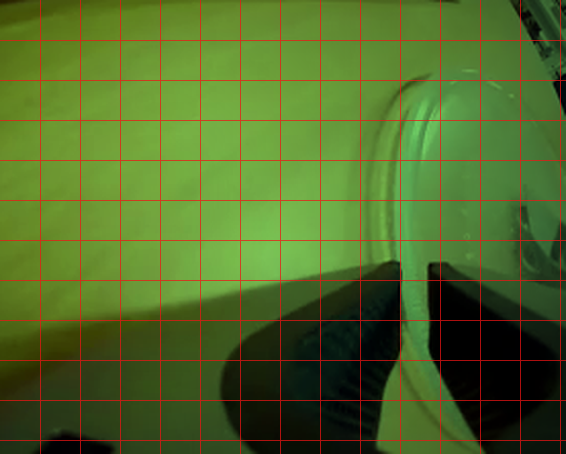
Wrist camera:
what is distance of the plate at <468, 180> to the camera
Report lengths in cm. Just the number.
16.1

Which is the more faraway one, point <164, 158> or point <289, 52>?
point <289, 52>

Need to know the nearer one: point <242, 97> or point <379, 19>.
point <242, 97>

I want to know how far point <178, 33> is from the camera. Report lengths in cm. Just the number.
10.2

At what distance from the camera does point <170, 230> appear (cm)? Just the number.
9.5

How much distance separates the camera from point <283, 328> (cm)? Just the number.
8.3

